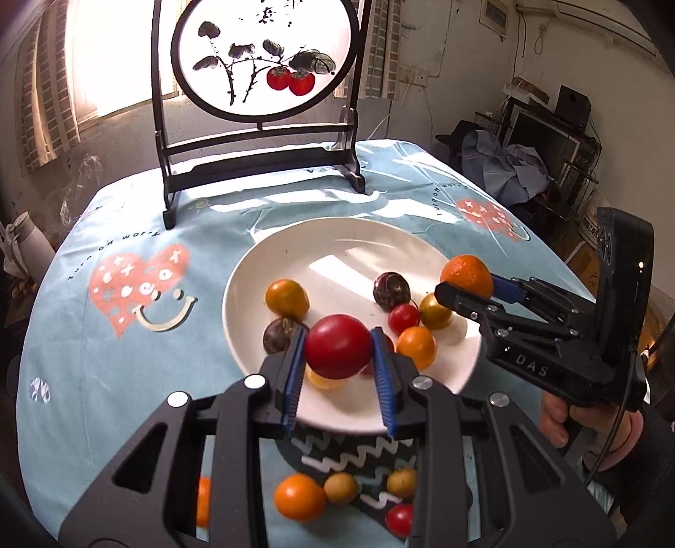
Input: Please state where the big mandarin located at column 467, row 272 is relative to the camera as three numbers (x, y, z) in mm, using axes x right, y down, z forward.
Output: (96, 4, 174)
